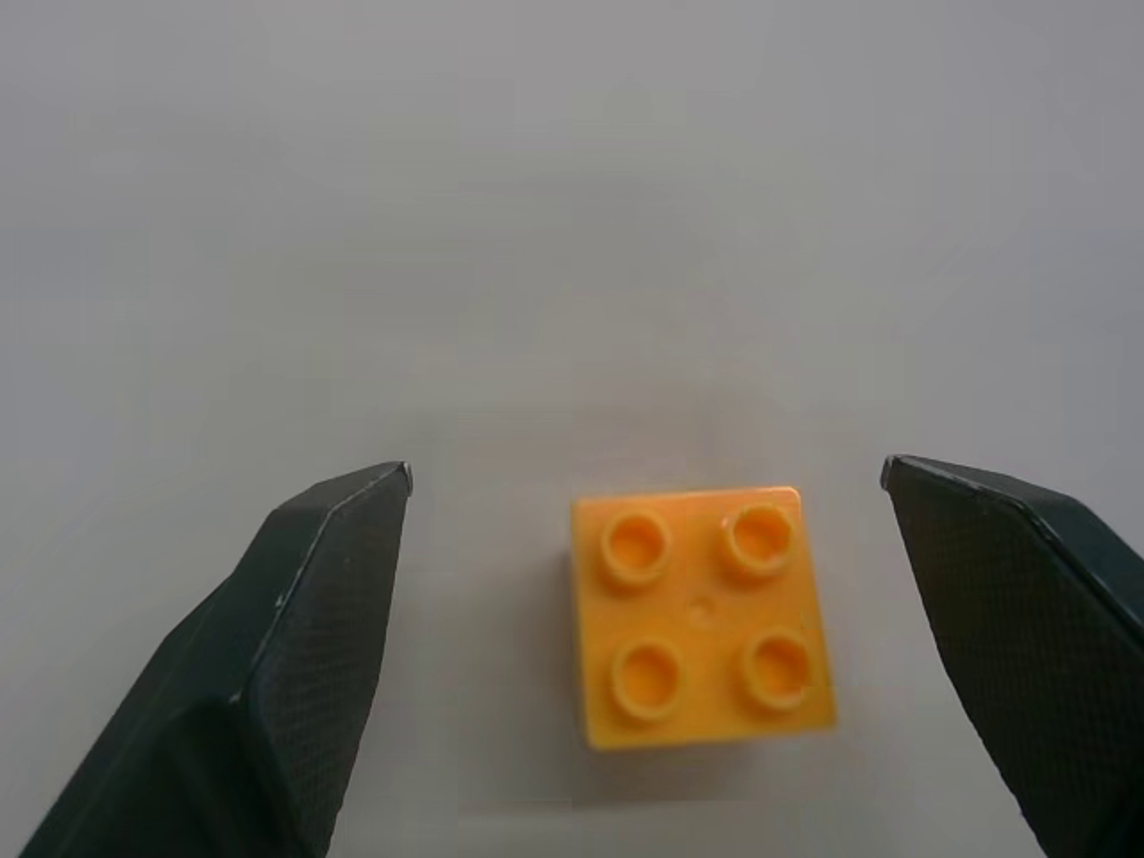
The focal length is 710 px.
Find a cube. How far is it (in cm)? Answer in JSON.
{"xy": [705, 617], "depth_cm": 9.0}
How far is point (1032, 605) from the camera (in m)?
0.069
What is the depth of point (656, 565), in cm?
9.2
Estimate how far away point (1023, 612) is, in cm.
7.1
